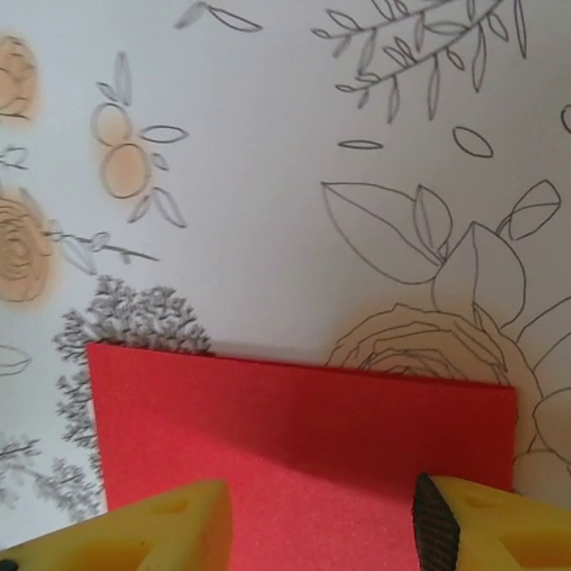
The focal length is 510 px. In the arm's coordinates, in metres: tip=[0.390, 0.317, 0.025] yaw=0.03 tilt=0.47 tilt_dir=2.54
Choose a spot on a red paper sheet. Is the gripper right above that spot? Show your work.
Red paper sheet: pixel (320, 450)
Where the gripper would land: (344, 474)
Gap right in the image ≈ -0.005 m
Gap up in the image ≈ 0.004 m
Image right, in the arm's axes = (cos(yaw), sin(yaw)) = (cos(0.03), sin(0.03)) = (1.000, 0.030)
Image up, in the arm's axes = (-sin(yaw), cos(yaw)) = (-0.030, 1.000)
Move = gap right × image right + gap up × image up = -0.005 × (1.000, 0.030) + 0.004 × (-0.030, 1.000) = (-0.005, 0.004) m
New position = tip + move = (0.390, 0.317) + (-0.005, 0.004) = (0.385, 0.321) m
Length of the move = √((-0.005)² + 0.004²) = 0.006 m
Lined up (within 0.02 m)? 0.006 < 0.02, so yes
